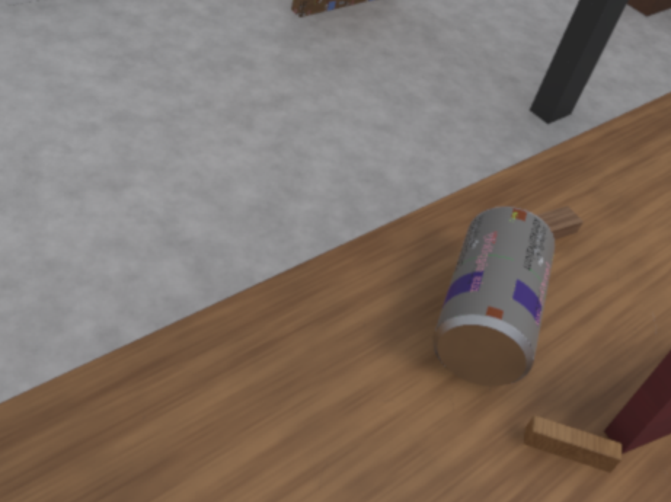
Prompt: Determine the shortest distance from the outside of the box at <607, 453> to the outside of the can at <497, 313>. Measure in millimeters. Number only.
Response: 24

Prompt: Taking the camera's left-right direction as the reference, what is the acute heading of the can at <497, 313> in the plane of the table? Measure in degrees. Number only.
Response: 71

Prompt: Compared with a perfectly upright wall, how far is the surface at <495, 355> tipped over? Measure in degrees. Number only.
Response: 0

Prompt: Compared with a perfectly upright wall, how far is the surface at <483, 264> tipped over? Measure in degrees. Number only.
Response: 57

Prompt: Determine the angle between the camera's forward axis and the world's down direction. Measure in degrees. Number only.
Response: 45

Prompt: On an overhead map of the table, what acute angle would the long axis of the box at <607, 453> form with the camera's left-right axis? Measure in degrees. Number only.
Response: 14

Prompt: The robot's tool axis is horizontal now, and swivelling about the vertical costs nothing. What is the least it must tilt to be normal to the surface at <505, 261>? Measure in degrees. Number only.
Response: 81

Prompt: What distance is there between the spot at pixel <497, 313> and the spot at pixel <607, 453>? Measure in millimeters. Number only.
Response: 112

